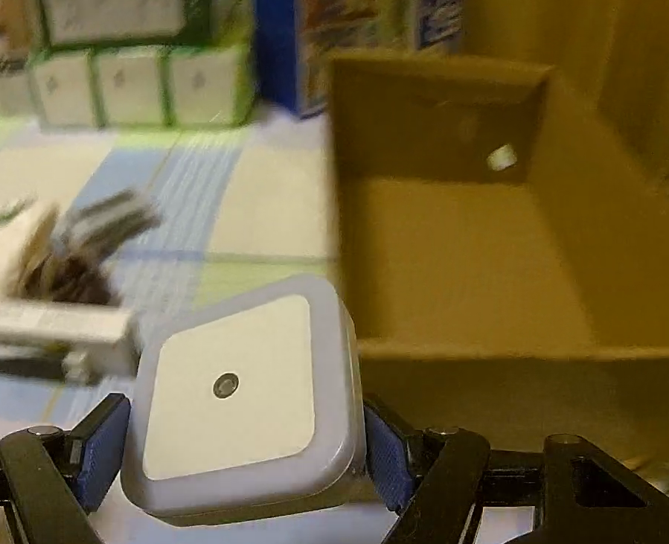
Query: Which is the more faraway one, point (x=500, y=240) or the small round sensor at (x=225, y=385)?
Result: point (x=500, y=240)
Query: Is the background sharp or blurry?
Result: Fairly blurry
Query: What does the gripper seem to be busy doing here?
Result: It seems to be moving a held device near an open box, perhaps to pack it.
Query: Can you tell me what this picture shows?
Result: A gripper holds a white and grey rounded square device beside an open cardboard box on a checked tablecloth, with other items and packages around.
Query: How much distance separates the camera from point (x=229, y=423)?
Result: 119 mm
